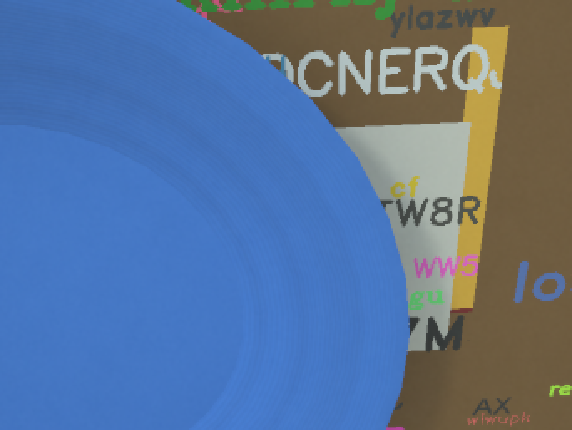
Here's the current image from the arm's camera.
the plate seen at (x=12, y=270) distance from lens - 222 millimetres.
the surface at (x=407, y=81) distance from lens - 207 millimetres.
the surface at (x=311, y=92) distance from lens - 207 millimetres.
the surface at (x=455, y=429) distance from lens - 264 millimetres.
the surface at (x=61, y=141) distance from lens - 205 millimetres.
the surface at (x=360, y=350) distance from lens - 223 millimetres.
